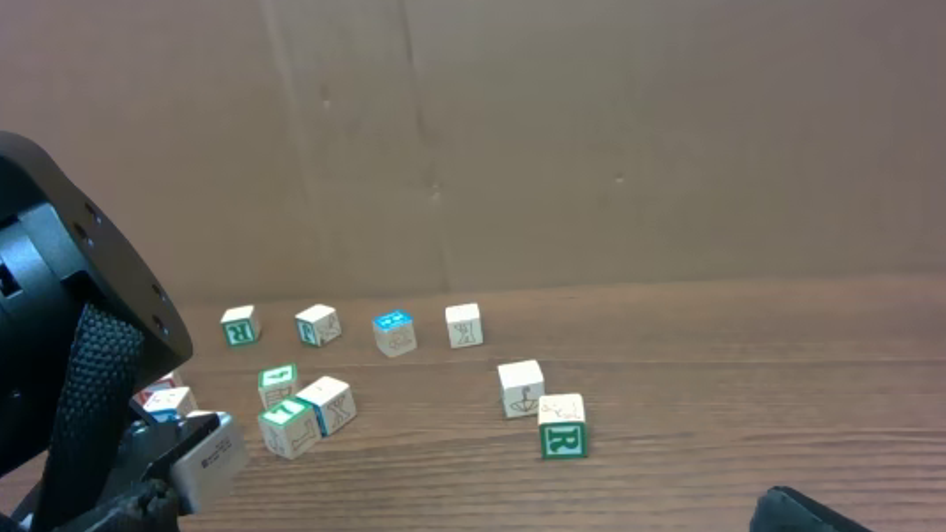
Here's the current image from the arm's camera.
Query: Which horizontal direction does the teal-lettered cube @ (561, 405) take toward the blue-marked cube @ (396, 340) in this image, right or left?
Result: left
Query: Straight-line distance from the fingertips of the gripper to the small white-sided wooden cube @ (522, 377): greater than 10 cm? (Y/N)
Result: Y
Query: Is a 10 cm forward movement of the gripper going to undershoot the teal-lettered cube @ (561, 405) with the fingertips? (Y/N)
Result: Y
